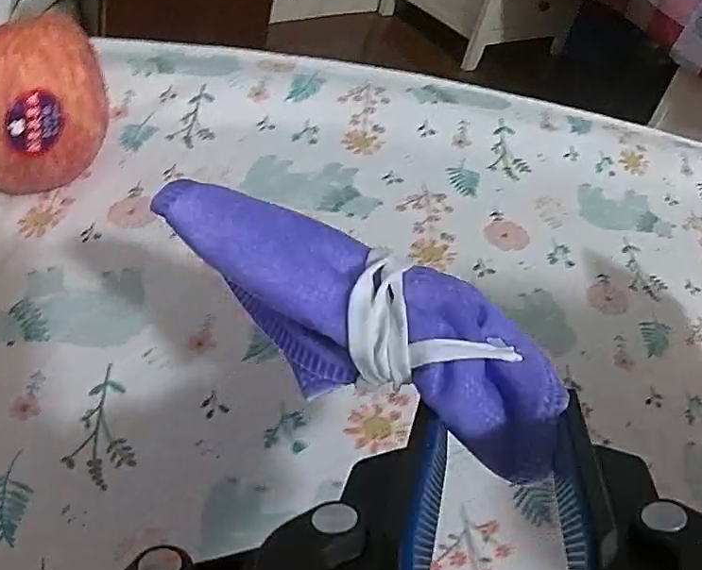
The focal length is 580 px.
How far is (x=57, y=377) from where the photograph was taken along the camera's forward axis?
187 mm

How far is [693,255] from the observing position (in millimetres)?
291

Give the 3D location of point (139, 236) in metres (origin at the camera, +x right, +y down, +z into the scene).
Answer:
(-0.091, -0.019, 0.235)

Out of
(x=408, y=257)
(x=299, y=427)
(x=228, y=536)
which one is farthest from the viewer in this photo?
(x=408, y=257)

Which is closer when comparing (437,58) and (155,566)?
(155,566)

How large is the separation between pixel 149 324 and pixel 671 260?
0.262 m

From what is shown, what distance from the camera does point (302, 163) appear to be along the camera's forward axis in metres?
0.281

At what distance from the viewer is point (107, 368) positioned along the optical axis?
19.4cm

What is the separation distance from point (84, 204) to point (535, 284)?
8.21 inches

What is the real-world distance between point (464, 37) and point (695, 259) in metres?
1.394

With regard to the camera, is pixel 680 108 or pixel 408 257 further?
pixel 680 108

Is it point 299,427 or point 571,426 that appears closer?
point 571,426

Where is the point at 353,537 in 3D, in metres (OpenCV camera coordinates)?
(-0.001, 0.036, 0.079)

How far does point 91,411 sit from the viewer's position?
0.181m

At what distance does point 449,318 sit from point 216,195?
2.27 inches

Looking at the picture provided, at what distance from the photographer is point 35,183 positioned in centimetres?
22.6

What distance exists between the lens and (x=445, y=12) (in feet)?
4.699

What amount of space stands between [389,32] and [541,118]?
1328 millimetres

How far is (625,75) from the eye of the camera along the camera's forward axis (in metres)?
1.574

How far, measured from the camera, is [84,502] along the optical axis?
160 mm

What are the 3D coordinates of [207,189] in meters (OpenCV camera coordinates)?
(-0.033, -0.021, 0.129)

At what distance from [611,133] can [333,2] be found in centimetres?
137.1

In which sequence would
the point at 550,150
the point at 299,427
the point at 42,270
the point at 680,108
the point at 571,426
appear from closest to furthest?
the point at 571,426, the point at 299,427, the point at 42,270, the point at 550,150, the point at 680,108
